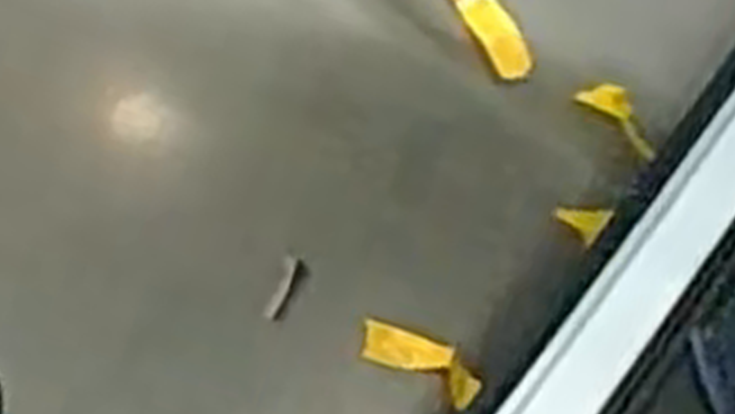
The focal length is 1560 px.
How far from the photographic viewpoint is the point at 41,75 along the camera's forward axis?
5.138ft

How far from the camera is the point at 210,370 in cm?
148.2

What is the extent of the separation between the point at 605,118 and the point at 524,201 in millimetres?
110

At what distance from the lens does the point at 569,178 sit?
1.50 metres

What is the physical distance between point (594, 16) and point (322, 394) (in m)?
0.44

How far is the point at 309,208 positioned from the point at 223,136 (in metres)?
0.12

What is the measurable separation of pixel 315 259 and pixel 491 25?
0.926 feet

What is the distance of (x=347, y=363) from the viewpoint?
1.48 m

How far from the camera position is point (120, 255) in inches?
59.85

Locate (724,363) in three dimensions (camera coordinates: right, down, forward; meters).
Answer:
(0.251, 0.110, 1.115)

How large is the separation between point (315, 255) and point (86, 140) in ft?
0.86

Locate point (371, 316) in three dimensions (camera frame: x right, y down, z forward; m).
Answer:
(0.004, 0.104, 1.490)

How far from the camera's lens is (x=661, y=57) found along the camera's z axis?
4.886 feet

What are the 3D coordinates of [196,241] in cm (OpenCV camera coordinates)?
(-16.7, 3.4, 151.9)

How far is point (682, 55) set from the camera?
1482 mm

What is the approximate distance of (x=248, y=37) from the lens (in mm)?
1569

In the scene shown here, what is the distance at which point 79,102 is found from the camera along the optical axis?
1.56 metres

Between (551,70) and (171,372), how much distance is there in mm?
465
